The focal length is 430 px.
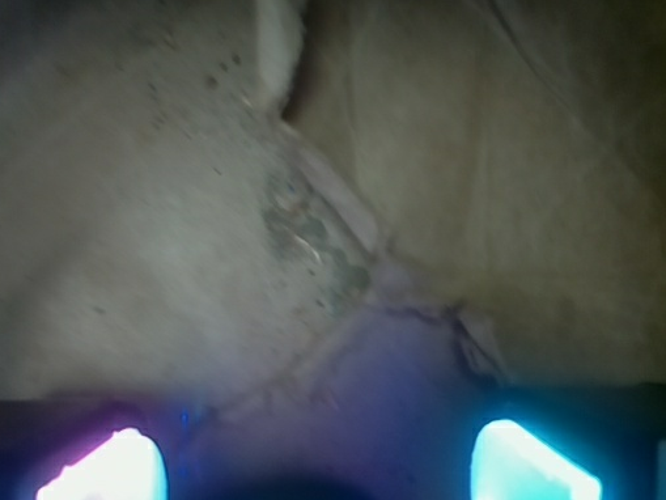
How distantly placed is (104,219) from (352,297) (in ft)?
0.154

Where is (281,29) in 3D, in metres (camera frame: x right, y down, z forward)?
(-0.009, -0.041, 0.080)

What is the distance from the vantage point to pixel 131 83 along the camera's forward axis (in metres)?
0.077

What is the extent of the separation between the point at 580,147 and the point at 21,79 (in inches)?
4.17

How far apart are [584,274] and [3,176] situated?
0.360ft

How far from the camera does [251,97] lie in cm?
8.1

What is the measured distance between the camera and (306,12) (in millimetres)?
80

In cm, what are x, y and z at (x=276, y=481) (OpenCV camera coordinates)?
(-1.0, 4.1, 7.3)

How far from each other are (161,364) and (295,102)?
53mm

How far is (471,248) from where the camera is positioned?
83mm

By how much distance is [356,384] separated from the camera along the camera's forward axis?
7.8cm

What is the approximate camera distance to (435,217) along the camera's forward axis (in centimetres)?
8.2

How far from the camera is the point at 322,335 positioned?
0.078 m

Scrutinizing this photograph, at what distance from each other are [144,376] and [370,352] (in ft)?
0.134

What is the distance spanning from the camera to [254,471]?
7.3 centimetres

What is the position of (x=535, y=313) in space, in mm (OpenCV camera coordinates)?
(38, 12, 82)

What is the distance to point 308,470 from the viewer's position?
0.074 metres

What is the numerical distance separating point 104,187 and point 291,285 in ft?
0.125
